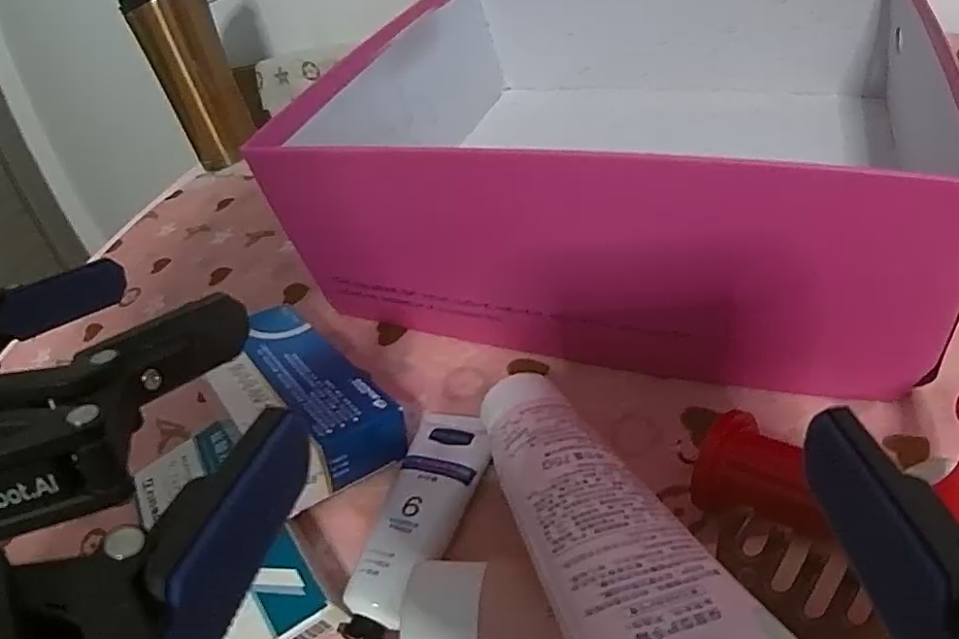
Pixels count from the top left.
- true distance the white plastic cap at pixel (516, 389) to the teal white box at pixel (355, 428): 6.3 centimeters
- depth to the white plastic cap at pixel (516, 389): 20.6 centimeters
